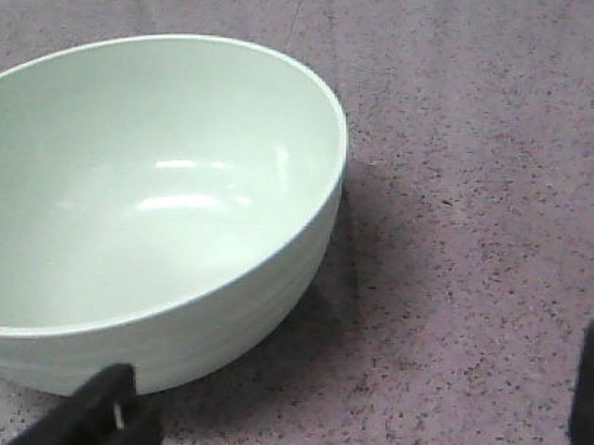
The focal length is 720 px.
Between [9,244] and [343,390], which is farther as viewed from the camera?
[9,244]

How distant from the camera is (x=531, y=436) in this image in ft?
0.968

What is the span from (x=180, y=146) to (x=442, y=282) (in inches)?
6.39

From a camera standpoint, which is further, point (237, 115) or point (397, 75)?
point (397, 75)

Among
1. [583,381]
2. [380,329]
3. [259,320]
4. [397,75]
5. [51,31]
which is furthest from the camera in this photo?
[51,31]

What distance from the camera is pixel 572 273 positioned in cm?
35.9

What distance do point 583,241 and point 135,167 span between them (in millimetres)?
247

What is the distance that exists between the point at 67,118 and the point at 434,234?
0.672 feet

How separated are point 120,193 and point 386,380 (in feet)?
0.595

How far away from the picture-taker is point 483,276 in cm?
36.4

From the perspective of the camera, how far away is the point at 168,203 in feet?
1.332

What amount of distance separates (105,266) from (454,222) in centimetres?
18.9

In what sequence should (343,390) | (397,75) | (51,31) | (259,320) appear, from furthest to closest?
(51,31) > (397,75) > (343,390) > (259,320)

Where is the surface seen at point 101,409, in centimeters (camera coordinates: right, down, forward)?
(-2.6, 2.5, 9.8)

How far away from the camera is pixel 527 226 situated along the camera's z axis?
0.388m

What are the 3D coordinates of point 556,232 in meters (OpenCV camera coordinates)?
(0.141, 0.006, 0.382)

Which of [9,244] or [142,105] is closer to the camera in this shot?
[9,244]

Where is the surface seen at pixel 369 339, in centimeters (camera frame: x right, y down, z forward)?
(3.5, 5.6, 34.2)

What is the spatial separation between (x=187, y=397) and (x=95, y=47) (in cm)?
18.5

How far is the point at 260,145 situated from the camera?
388 mm

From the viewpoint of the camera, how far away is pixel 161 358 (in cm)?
26.0

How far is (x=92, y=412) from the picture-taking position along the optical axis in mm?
97

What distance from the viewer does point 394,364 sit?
0.329 metres
